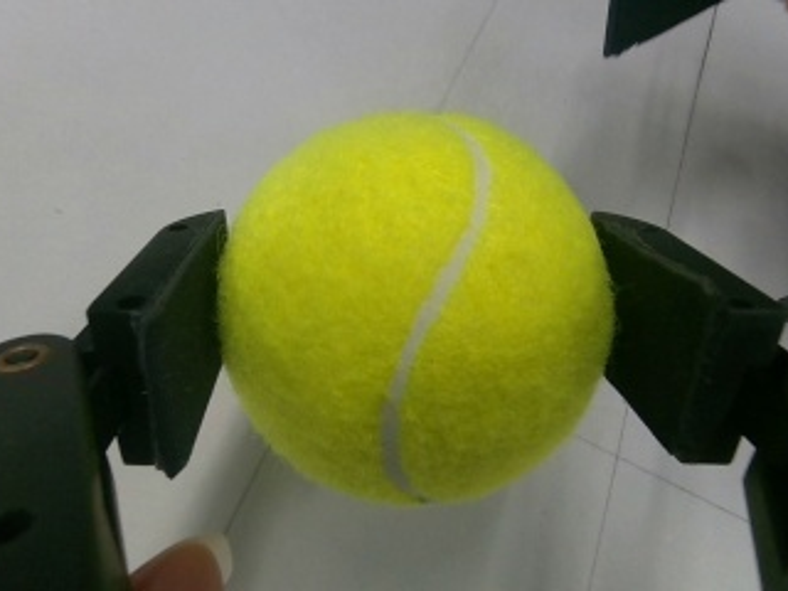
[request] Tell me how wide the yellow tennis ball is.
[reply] 6.8 cm
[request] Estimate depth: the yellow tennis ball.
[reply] 7.8 cm
